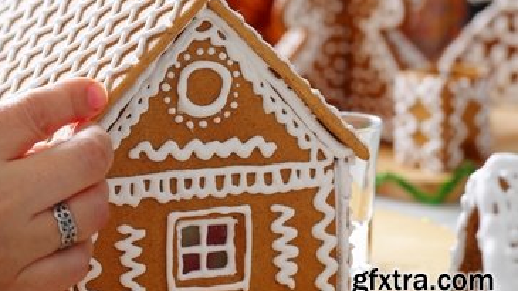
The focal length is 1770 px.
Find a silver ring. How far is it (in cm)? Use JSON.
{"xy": [64, 224], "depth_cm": 66.4}
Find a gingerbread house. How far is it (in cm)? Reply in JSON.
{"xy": [175, 138], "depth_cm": 69.2}
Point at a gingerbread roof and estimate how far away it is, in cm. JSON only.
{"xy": [92, 31], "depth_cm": 71.4}
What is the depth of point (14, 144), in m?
0.66
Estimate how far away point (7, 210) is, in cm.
65.4
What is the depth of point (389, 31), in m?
1.05
